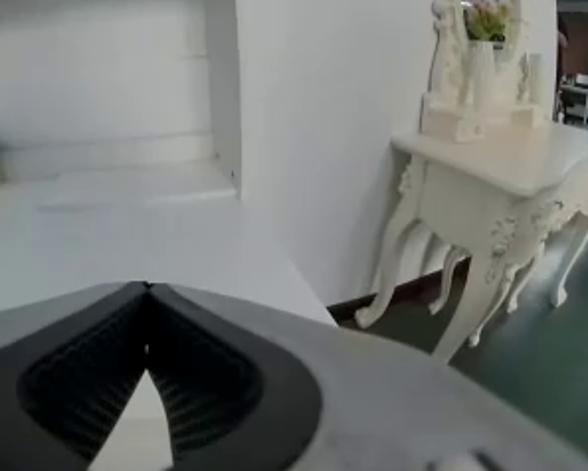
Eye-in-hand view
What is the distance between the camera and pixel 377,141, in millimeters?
997 mm
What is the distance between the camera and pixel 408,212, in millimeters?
1067 mm
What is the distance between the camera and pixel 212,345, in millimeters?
81 mm
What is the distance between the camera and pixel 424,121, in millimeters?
1037 mm
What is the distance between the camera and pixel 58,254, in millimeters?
363 mm
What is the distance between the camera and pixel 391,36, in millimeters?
836 mm
